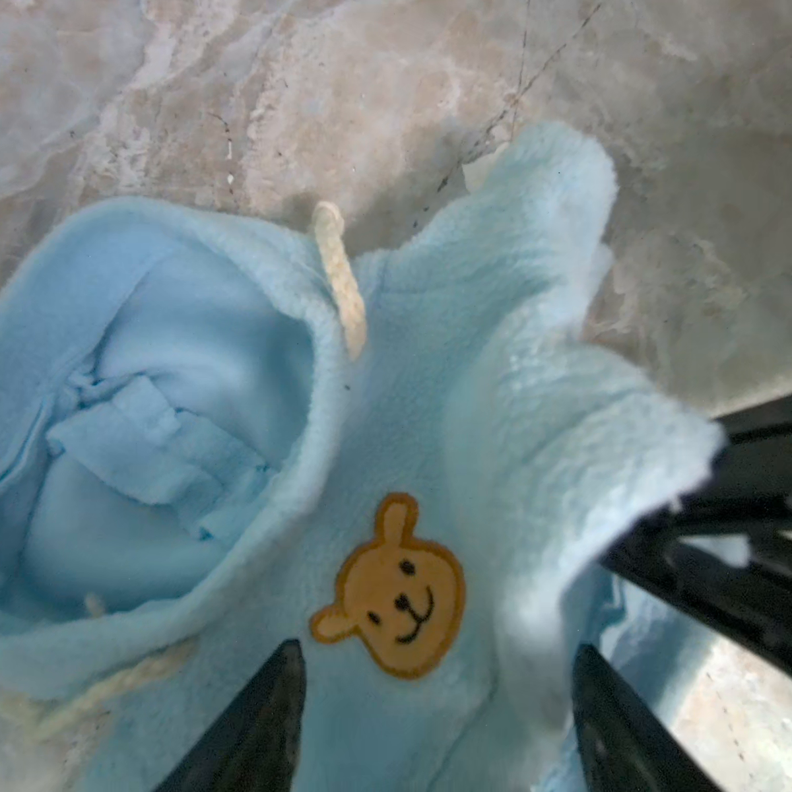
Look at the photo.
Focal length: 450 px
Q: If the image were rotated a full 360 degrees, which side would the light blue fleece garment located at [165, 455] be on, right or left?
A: Left.
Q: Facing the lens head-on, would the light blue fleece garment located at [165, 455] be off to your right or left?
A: Right.
